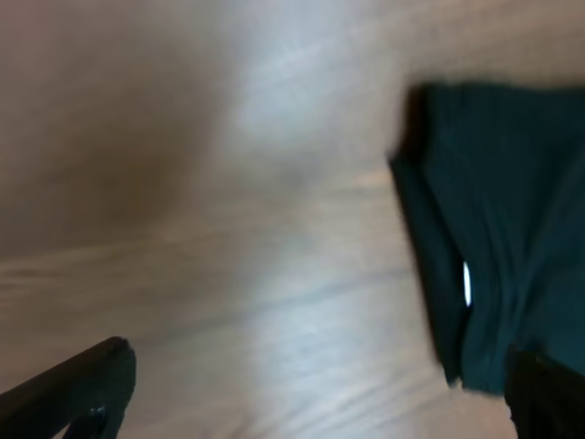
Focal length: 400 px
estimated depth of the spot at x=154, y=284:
25 centimetres
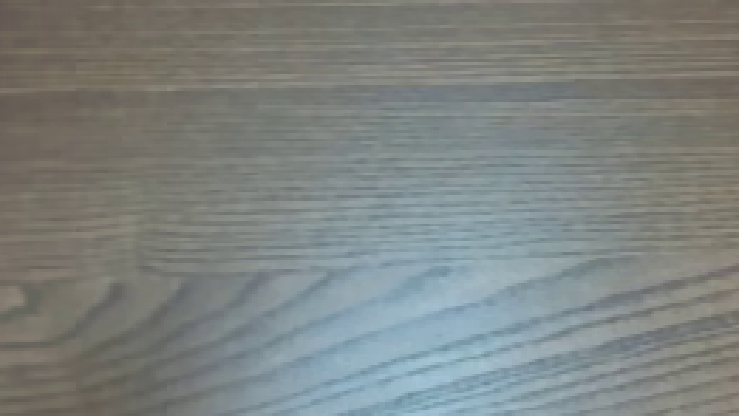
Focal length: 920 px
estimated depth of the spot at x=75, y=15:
44 centimetres
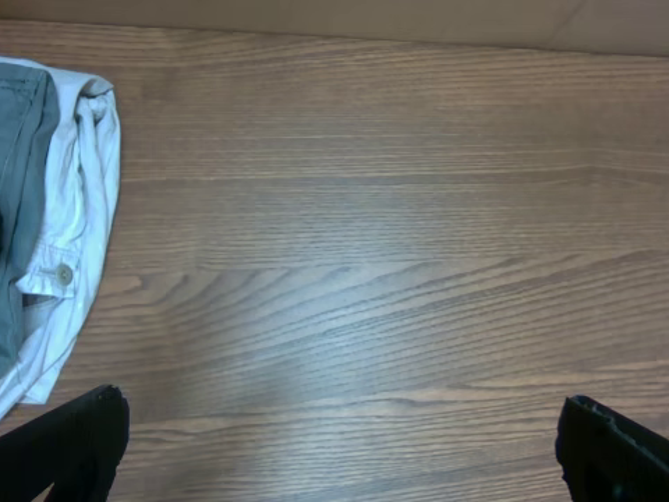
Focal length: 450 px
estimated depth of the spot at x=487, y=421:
42 centimetres
